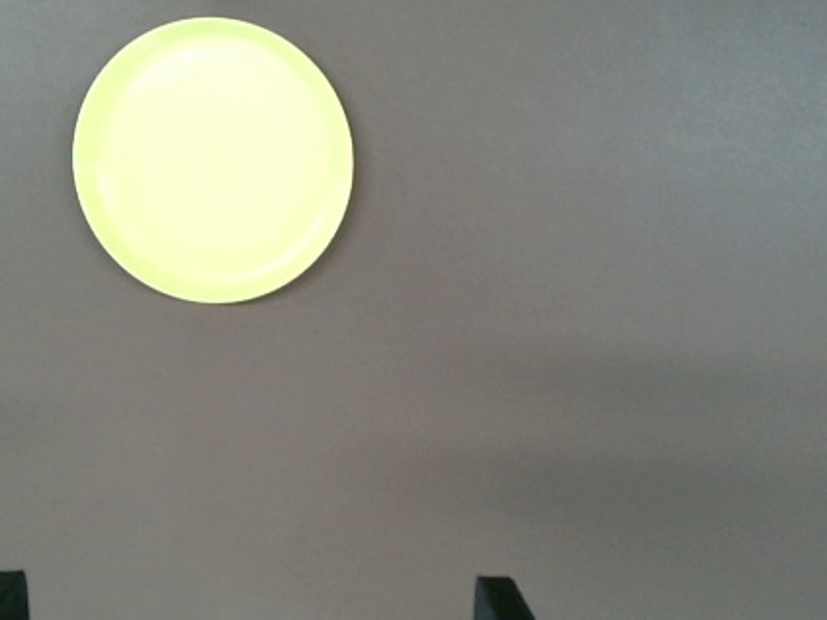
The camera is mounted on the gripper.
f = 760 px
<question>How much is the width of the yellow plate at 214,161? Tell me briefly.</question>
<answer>Just about 18.7 centimetres.</answer>
